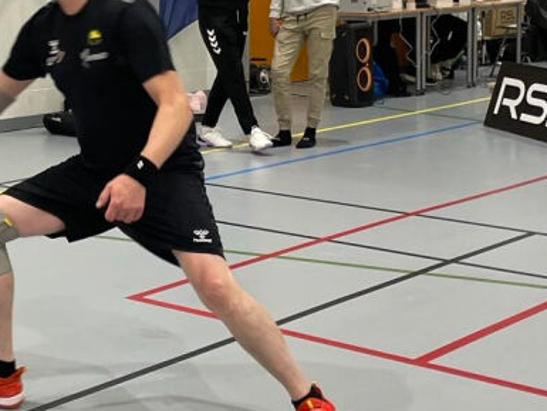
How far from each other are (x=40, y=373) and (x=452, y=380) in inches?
58.3

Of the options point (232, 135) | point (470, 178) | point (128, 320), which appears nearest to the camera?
point (128, 320)

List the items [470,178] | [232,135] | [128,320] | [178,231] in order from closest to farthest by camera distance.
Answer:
[178,231], [128,320], [470,178], [232,135]

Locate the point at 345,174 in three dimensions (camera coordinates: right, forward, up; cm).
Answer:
(49, 860, 22)

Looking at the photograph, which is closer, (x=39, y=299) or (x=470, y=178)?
(x=39, y=299)

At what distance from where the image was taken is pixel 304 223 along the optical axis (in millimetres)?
7051

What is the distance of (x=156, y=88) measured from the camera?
3.64 meters

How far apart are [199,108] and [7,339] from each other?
114 cm

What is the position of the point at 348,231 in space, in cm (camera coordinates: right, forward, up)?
(40, 689, -14)

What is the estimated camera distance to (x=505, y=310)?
5.38 metres

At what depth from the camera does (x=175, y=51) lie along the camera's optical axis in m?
12.0

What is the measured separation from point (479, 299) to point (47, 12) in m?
2.50

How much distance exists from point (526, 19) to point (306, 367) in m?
11.4

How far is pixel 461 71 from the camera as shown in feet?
47.8

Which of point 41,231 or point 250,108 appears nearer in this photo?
point 41,231

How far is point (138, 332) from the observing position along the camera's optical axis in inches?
199

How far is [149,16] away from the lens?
12.2 feet

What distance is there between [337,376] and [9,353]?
118 centimetres

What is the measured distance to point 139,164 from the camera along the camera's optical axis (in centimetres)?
354

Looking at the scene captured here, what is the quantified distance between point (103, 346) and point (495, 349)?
1499 mm

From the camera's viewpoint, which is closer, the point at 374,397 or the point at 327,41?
the point at 374,397

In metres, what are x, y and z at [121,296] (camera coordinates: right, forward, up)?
(-0.68, 5.56, -0.41)

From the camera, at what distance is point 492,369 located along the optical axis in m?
4.64
